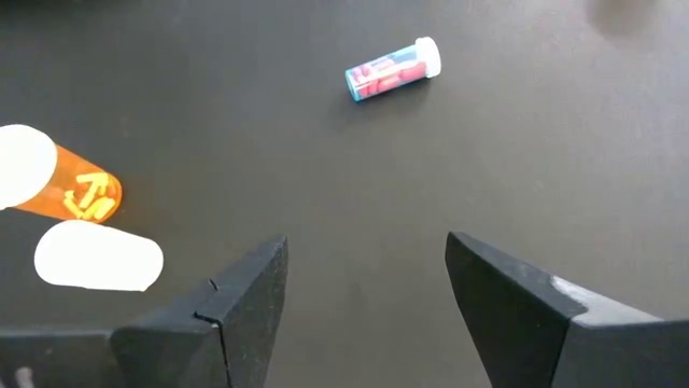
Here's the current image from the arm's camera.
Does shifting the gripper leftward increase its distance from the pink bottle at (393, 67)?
yes
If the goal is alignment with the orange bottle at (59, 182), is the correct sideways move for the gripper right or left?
left
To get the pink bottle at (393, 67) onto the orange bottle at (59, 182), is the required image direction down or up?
down
